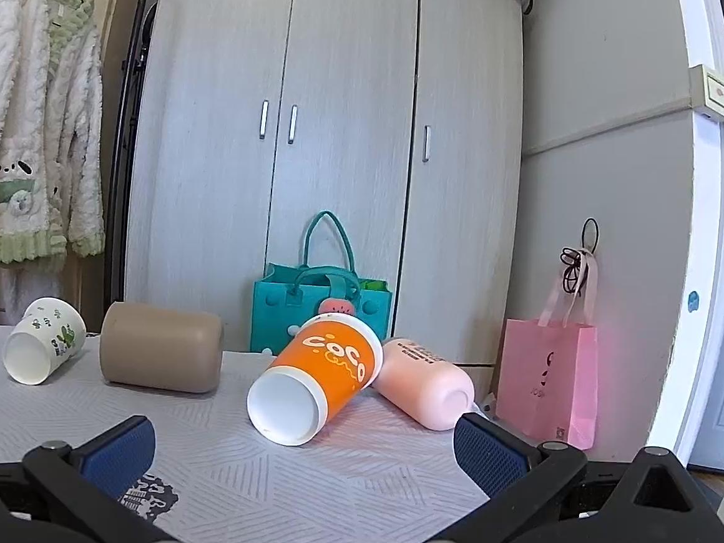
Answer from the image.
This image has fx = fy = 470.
The orange cup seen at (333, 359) wider than 13 cm? Write 1 for yes and 0 for no.
Answer: 0
The teal bag seen at (288, 297) is fixed in place. Closer to the camera or farther from it: which way does the orange cup have to go to reach it?
Answer: farther
